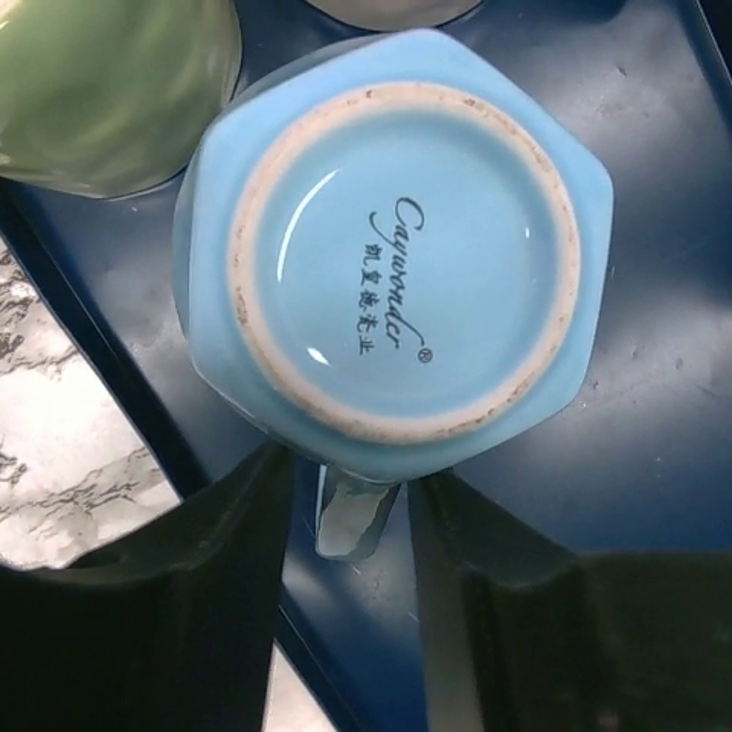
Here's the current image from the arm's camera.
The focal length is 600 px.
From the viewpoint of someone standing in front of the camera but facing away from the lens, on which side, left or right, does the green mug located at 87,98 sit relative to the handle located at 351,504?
left

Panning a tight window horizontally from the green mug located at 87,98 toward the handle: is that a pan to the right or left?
right

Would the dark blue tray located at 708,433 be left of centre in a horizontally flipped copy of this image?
yes

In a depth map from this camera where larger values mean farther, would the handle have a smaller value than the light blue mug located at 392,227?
no

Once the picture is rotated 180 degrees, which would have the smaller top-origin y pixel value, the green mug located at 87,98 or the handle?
the handle

